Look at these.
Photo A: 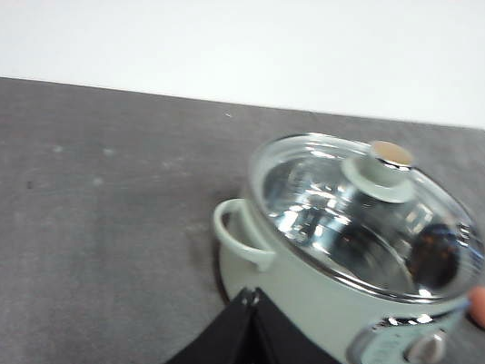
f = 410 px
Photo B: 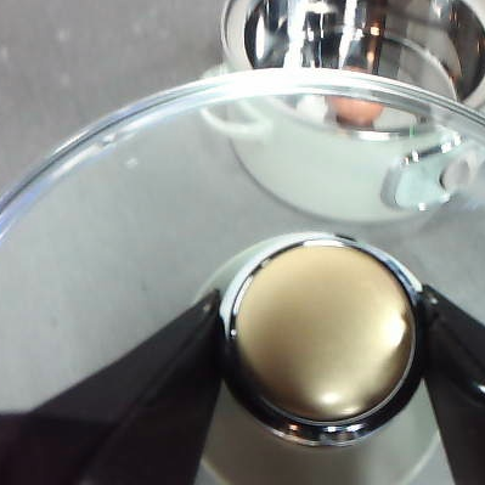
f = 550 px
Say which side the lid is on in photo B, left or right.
left
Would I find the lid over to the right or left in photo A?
right
